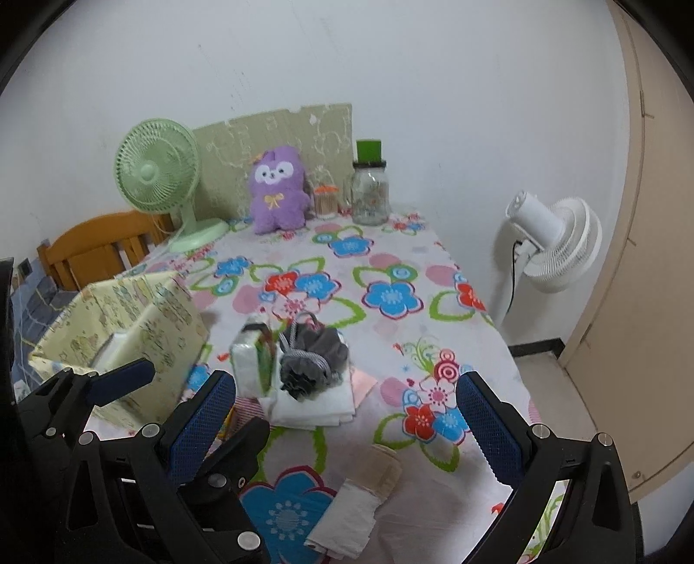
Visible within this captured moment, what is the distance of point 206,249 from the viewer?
1.766 feet

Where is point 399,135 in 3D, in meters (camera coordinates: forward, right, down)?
(0.575, 0.137, -0.409)

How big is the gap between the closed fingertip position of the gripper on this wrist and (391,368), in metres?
0.144

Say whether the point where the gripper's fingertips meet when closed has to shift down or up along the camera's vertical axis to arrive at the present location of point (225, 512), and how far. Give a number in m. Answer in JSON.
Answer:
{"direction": "down", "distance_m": 0.036}

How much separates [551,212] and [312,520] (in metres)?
0.770

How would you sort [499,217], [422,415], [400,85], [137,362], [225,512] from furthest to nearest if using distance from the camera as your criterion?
[499,217], [400,85], [422,415], [137,362], [225,512]

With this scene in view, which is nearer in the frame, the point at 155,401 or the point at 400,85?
the point at 155,401

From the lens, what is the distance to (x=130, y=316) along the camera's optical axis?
0.278 m

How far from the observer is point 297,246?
50.6cm

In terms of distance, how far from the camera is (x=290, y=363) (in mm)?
196

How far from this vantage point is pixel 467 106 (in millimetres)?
512

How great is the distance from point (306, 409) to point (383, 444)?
2.78 inches

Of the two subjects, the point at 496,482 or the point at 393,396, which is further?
the point at 393,396

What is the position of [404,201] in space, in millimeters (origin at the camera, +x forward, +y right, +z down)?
(679, 161, -258)

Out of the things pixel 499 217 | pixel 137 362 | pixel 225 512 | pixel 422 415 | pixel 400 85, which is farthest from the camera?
pixel 499 217

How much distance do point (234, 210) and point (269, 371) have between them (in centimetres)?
60.5

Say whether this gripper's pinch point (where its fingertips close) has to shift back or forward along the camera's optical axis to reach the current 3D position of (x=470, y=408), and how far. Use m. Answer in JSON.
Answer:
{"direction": "back", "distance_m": 0.035}

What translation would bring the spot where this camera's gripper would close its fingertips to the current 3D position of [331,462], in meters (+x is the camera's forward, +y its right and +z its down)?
(0.054, -0.012, 0.095)

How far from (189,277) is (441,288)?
43.7 cm

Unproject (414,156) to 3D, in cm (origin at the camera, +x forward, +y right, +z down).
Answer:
(60.6, 18.1, -36.4)

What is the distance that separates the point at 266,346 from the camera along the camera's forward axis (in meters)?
0.228

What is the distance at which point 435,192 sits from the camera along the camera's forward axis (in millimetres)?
661

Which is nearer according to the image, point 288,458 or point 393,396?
point 288,458

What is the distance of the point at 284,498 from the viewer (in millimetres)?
158

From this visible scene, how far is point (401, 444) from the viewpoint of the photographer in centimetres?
19.2

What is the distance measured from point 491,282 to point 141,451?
971 millimetres

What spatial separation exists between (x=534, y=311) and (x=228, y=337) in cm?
112.8
